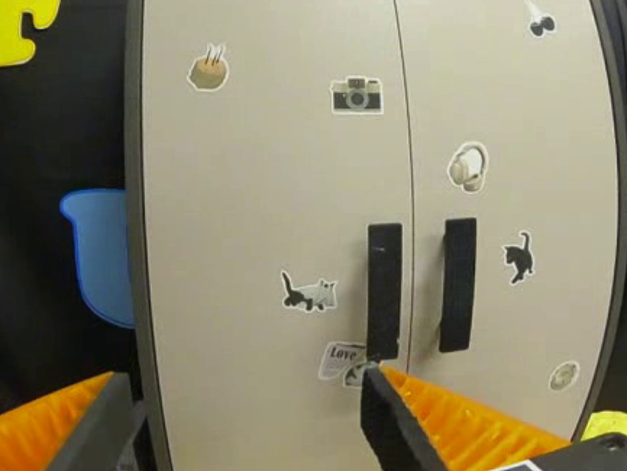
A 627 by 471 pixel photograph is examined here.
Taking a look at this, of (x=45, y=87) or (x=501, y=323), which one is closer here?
(x=501, y=323)

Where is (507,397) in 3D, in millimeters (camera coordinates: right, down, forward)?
(239, 230, 502)

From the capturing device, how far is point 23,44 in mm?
729

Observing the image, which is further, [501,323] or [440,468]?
[501,323]

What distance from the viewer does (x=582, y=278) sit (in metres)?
0.490

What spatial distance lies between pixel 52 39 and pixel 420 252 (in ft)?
2.716

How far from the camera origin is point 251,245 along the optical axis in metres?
0.443

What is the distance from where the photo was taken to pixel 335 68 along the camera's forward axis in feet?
1.387

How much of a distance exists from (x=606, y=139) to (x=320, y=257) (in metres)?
0.375

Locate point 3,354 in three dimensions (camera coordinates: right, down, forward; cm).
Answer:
(-65.8, 33.2, 83.0)

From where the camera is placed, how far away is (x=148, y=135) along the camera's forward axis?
41.3cm

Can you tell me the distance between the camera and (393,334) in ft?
1.418

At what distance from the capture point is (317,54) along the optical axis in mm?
419

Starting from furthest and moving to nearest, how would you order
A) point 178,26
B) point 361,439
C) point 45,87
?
1. point 45,87
2. point 361,439
3. point 178,26

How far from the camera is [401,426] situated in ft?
0.392

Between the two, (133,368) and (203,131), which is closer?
(203,131)

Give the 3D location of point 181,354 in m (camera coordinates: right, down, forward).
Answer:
(-0.131, 0.144, 0.455)

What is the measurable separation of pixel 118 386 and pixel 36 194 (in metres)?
0.821

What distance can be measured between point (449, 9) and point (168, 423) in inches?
23.56

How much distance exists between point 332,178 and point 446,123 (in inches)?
5.28

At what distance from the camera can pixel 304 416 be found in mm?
483

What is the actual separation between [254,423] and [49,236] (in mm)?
612

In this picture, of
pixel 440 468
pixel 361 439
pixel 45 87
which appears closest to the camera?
pixel 440 468
